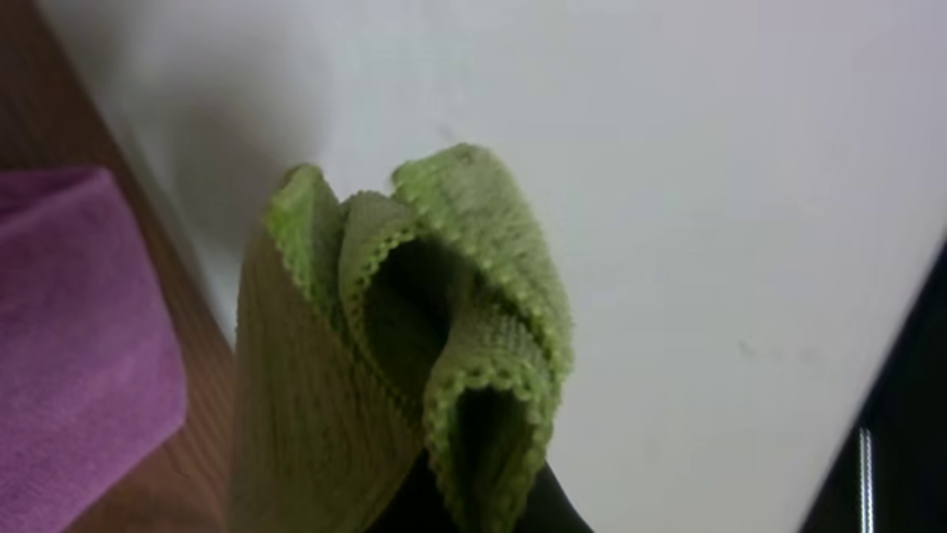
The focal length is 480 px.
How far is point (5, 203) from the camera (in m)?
0.16
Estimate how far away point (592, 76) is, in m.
0.20
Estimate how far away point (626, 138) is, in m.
0.21
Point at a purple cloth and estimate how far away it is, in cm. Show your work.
Pixel: (93, 391)
Edge pixels: (93, 169), (93, 501)
Apparent size = 501 - 169 = 332 px
Actual size: about 13.0 cm
Distance = focal length * actual size / apparent size = 480 * 13.0 / 332 = 18.8 cm
